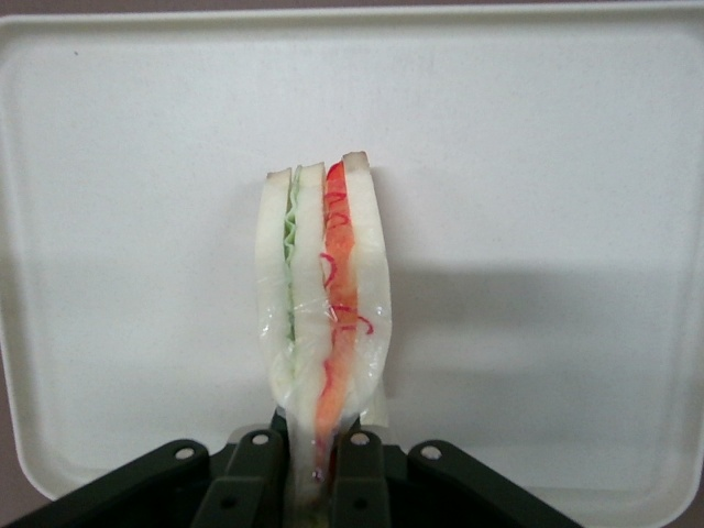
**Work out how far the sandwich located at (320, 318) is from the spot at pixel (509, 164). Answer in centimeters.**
About 13.1 centimeters.

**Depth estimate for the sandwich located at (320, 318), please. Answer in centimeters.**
About 14.1 centimeters.

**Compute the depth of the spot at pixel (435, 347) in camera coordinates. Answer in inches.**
About 9.0 inches.

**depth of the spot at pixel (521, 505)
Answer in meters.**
About 0.091 meters.

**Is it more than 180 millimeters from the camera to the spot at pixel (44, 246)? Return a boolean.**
True

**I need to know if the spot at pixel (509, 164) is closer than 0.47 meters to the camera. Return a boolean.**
True

